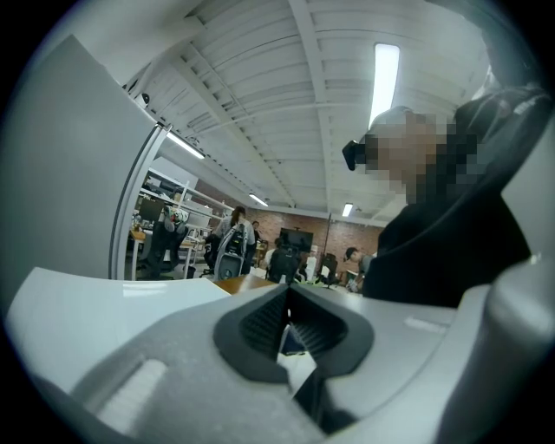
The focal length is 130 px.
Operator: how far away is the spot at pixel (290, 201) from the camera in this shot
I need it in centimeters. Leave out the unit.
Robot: 485.6
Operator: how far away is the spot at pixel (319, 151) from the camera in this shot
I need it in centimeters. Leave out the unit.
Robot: 219.1
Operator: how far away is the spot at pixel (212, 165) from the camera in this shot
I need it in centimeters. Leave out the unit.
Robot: 322.5
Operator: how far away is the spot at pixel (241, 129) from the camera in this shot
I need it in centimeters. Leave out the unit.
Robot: 198.8
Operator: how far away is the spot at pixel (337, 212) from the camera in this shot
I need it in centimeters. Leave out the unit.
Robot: 500.4
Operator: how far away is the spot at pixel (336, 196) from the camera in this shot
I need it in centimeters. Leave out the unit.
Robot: 391.5
